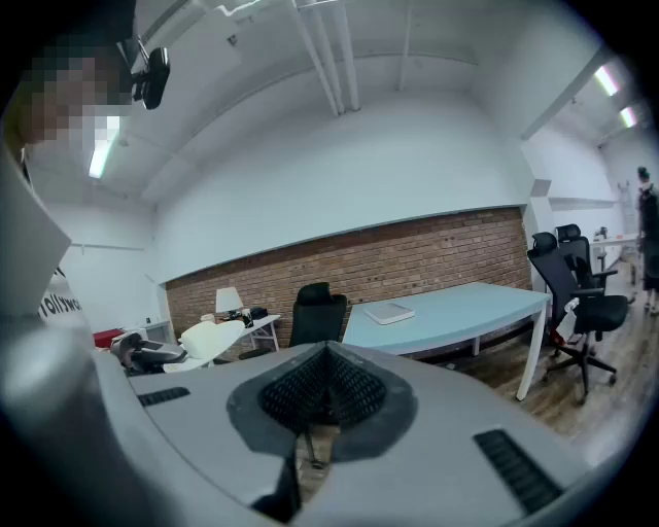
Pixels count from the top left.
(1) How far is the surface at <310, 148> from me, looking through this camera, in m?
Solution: approx. 1.39m
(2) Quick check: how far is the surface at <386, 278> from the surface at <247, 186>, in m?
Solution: approx. 1.78m
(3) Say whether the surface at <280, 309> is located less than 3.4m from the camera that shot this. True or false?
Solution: true
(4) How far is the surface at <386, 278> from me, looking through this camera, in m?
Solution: approx. 1.37m
